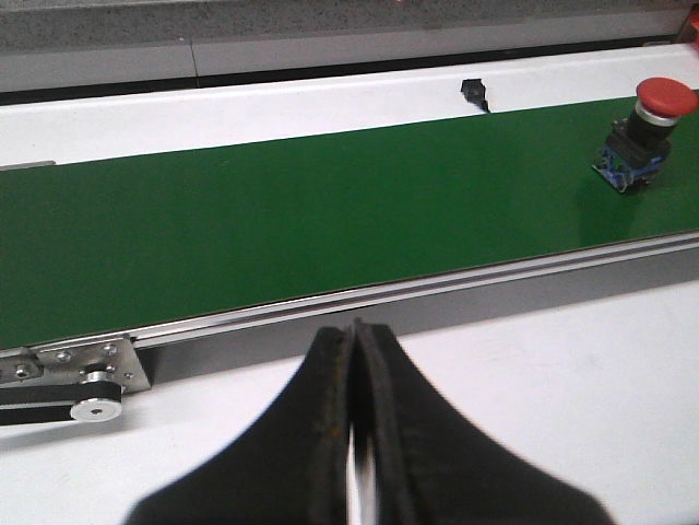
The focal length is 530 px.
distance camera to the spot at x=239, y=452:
7.0 cm
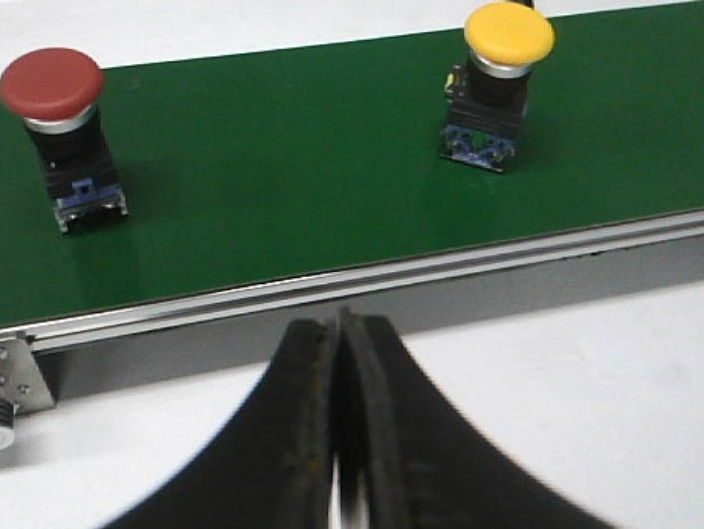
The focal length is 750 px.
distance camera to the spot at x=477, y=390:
37.9 cm
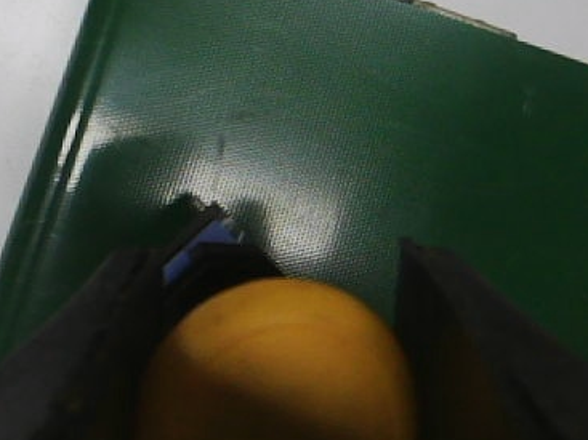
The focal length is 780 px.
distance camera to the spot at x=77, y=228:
19.5 cm
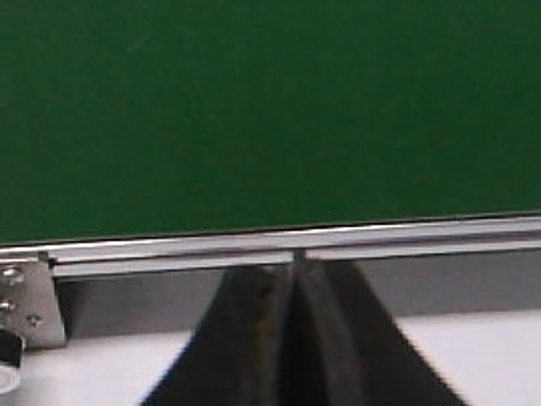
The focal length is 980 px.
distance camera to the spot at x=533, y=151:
35.0 cm
